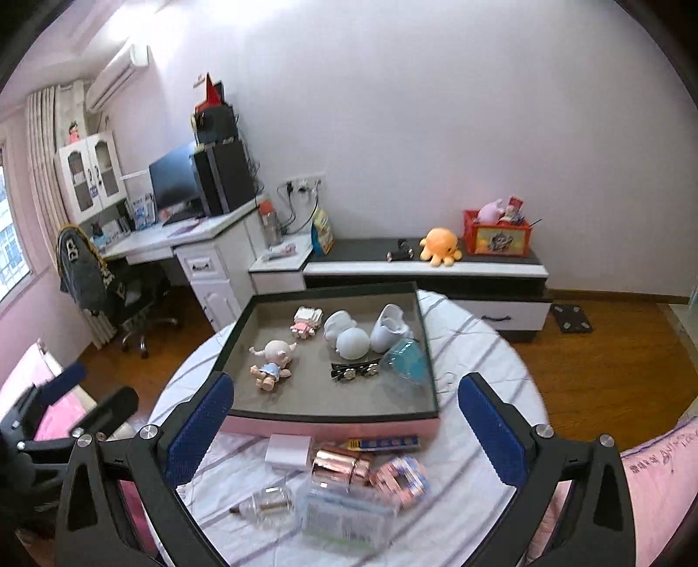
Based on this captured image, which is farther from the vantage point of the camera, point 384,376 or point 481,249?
point 481,249

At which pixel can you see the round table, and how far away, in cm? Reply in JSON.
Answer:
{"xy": [480, 349], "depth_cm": 34.6}

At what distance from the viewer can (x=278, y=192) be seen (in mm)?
1441

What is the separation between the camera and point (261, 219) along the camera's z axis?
4.647 feet

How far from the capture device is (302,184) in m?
1.38

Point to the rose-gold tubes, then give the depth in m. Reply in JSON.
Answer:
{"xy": [340, 467], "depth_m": 0.217}

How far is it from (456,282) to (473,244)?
21.8 centimetres

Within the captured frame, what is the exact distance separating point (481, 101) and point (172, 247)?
5.578ft

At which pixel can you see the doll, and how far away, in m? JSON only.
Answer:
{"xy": [273, 360], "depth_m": 0.356}

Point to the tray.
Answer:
[332, 415]

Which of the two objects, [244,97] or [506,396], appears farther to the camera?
[244,97]

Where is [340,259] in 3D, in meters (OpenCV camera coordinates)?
(-0.016, -0.194, 1.314)

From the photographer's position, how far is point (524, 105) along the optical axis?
2.768ft

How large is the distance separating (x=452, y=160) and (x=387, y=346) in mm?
1192

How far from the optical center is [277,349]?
0.36 m

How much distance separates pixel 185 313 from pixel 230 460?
1.98 m

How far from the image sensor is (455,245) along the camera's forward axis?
1.13m

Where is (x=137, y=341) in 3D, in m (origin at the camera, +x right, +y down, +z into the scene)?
(-1.650, 0.339, 1.669)

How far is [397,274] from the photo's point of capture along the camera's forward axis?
115.5 centimetres

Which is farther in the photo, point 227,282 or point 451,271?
point 227,282

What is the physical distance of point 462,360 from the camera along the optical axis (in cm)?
33.9
